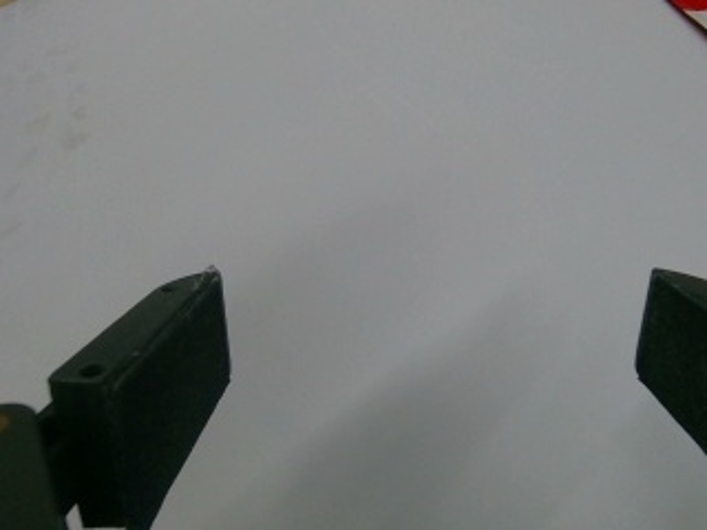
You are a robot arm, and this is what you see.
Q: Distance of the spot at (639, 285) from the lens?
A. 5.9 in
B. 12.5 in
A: A. 5.9 in
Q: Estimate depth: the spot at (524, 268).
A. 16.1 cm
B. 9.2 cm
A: A. 16.1 cm
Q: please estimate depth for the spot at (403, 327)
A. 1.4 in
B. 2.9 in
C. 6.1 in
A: C. 6.1 in
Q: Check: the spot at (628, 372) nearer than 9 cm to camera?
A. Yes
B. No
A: B. No
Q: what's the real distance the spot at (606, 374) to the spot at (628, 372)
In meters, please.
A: 0.006 m
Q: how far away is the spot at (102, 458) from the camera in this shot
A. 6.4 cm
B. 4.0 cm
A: A. 6.4 cm
